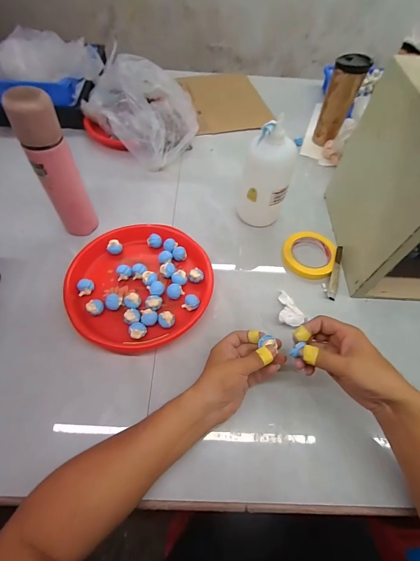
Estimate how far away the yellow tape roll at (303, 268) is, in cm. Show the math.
Edge pixels: (282, 255), (335, 255)
Real size ≈ 10.9 cm
Size in the image = 335 - 282 = 53 px
Focal length ≈ 280 px
Depth = focal length × real size / size in the image = 280 × 10.9 / 53 = 57.6 cm
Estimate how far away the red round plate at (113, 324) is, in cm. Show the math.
Edge pixels: (62, 289), (213, 289)
Real size ≈ 27.2 cm
Size in the image = 213 - 62 = 151 px
Depth = focal length × real size / size in the image = 280 × 27.2 / 151 = 50.4 cm
